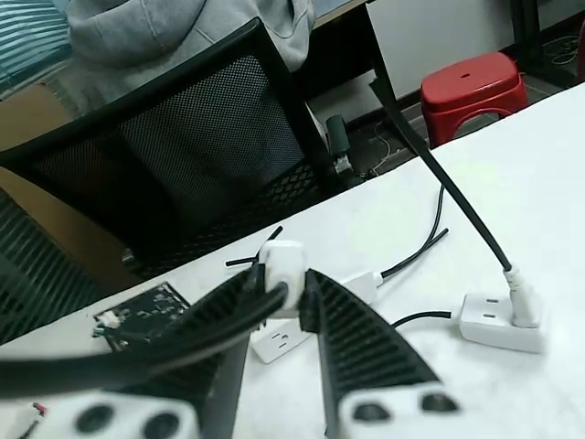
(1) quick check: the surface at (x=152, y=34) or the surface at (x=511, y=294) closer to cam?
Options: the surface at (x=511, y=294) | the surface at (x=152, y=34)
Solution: the surface at (x=511, y=294)
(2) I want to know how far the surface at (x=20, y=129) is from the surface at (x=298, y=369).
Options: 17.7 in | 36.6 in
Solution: 36.6 in
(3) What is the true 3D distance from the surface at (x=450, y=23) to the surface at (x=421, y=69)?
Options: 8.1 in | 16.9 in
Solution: 8.1 in
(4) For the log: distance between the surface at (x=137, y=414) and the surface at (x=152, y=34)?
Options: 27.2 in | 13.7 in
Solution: 27.2 in
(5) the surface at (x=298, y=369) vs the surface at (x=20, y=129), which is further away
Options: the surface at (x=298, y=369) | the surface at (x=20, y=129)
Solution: the surface at (x=20, y=129)
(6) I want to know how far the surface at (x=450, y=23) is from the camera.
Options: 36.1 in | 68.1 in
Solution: 68.1 in
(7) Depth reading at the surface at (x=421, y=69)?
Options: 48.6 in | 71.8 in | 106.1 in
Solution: 71.8 in
